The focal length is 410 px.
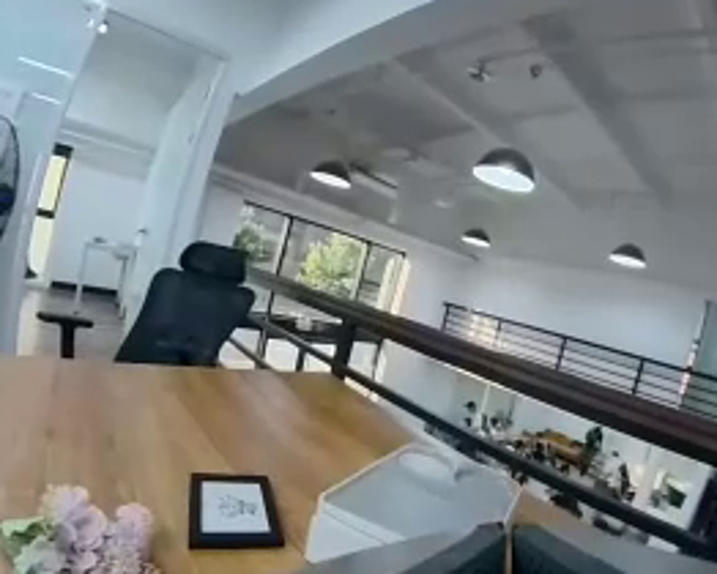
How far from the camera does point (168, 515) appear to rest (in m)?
0.485

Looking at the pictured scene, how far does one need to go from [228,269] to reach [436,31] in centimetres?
138.9

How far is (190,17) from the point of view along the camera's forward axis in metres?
2.851

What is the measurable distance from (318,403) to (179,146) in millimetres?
3111

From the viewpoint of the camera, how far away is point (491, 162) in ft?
10.590

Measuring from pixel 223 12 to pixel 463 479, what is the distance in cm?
355.0

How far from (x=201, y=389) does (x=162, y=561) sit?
56.7 cm

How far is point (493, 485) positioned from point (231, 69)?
3.446 m

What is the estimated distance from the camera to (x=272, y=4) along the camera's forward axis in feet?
10.072

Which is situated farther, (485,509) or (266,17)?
(266,17)

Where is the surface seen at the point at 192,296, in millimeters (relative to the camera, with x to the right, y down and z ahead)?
(-745, 35, 1924)

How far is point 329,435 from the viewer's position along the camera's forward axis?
83.4 cm

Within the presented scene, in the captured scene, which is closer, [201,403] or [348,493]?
[348,493]

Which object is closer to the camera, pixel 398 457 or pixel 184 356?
pixel 398 457

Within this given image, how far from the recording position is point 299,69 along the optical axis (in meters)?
2.492

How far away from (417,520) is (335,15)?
2596mm

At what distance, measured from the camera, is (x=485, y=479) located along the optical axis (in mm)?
556

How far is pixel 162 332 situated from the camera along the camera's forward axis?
1.807 m

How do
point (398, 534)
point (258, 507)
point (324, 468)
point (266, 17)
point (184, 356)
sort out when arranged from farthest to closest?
point (266, 17) → point (184, 356) → point (324, 468) → point (258, 507) → point (398, 534)

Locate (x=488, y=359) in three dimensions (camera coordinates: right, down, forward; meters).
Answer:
(0.308, 0.175, 0.953)

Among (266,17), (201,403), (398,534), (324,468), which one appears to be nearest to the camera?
(398,534)

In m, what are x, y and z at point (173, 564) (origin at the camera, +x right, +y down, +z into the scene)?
(-0.218, 0.286, 0.401)

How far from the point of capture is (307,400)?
103.6 cm
